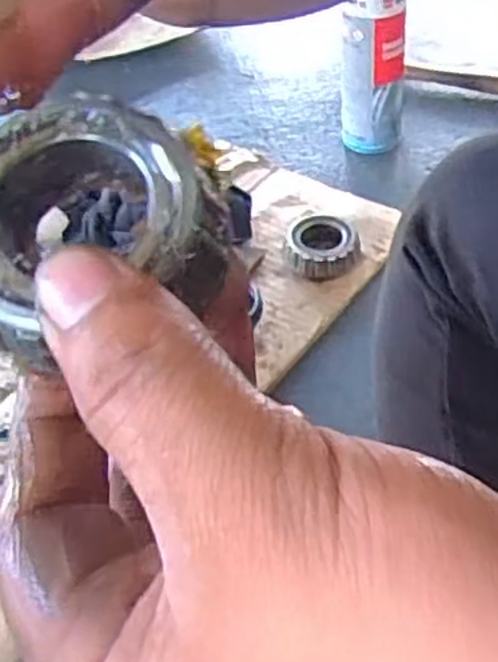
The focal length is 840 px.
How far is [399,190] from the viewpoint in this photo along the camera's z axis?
34.80 inches

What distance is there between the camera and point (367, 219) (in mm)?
811

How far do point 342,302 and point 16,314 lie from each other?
592mm

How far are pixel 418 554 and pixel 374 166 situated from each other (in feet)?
2.686

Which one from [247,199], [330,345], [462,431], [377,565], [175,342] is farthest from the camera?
[247,199]

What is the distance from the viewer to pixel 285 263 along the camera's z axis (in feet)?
2.517

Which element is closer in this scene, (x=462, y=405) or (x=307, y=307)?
(x=462, y=405)

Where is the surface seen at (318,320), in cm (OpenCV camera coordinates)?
(6.0, -0.9, 71.9)

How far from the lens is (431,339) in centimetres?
44.2

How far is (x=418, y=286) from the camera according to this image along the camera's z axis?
0.456m

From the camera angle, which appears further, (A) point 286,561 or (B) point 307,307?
(B) point 307,307

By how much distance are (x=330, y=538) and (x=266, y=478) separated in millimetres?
12

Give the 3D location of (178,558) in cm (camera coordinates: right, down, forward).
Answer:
(-0.9, 3.1, 11.8)

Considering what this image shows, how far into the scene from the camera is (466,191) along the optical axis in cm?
46.9

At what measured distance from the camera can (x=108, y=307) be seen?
0.136m

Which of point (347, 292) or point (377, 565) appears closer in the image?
point (377, 565)

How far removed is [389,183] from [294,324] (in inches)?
10.03

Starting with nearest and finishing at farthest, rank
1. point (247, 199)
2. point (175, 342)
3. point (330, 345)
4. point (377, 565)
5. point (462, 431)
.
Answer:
point (377, 565) < point (175, 342) < point (462, 431) < point (330, 345) < point (247, 199)

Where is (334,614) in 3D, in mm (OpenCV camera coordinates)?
(11, 35, 107)

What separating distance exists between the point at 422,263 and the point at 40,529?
335 millimetres

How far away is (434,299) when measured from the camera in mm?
447

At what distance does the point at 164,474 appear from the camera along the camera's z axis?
120 millimetres

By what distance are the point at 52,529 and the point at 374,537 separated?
67 millimetres
